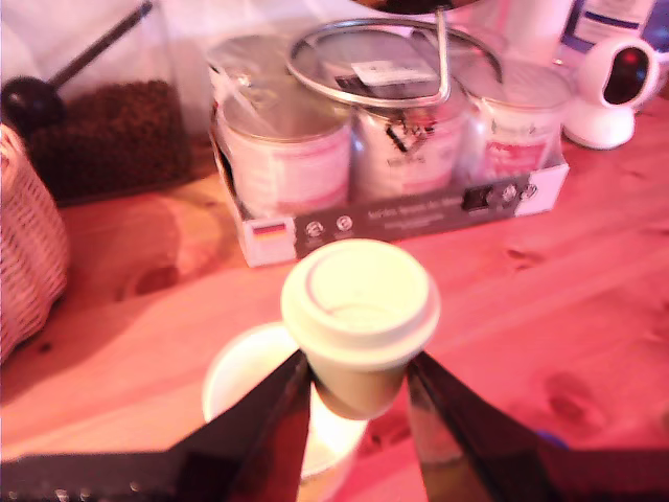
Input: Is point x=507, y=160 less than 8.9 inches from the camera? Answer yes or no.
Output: No
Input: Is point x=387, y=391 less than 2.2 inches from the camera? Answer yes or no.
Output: No
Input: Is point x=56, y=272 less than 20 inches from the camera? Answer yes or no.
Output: Yes
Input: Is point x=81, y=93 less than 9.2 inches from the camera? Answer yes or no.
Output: No
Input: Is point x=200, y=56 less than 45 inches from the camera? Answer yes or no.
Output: Yes
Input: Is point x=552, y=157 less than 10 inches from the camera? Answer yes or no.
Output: No
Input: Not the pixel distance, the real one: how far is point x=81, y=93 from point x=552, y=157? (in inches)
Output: 17.9 inches
